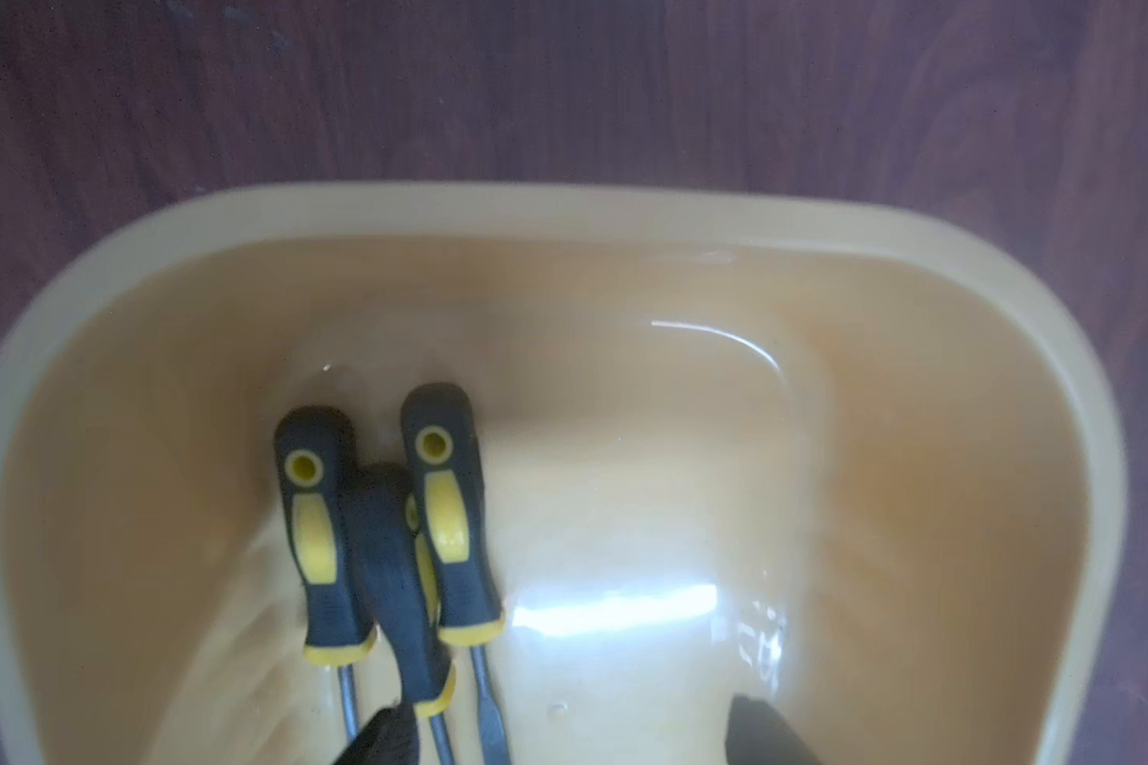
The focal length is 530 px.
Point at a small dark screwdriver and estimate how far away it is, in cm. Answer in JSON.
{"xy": [313, 435], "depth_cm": 12.3}
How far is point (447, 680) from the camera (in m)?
0.143
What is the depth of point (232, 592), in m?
0.122
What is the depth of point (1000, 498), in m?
0.089
